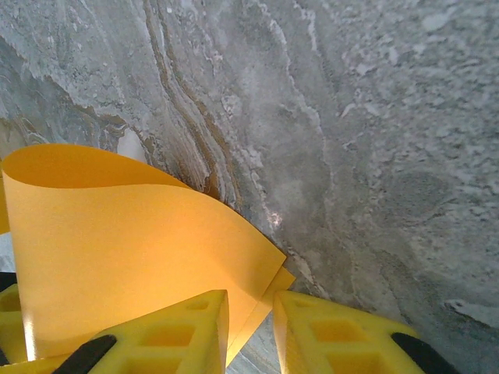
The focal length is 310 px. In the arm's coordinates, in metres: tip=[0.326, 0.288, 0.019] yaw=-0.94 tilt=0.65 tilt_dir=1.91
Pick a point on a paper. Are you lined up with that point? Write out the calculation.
Paper: pixel (117, 241)
Going straight down, the gripper lands at: (259, 298)
Error right in the picture ≈ -0.035 m
Error up in the picture ≈ 0.020 m
Picture right, in the arm's axes = (cos(yaw), sin(yaw)) = (cos(-0.94), sin(-0.94)) = (0.590, -0.808)
Picture up, in the arm's axes = (-sin(yaw), cos(yaw)) = (0.808, 0.590)
Move = error right * picture right + error up * picture up = -0.035 * (0.590, -0.808) + 0.020 * (0.808, 0.590) = (-0.004, 0.040) m
Target = tip + move = (0.326, 0.288) + (-0.004, 0.040) = (0.322, 0.328) m
Length of the move = sqrt((-0.004)^2 + 0.040^2) = 0.040 m
Lined up (within 0.02 m)? 0.040 >= 0.02, so no
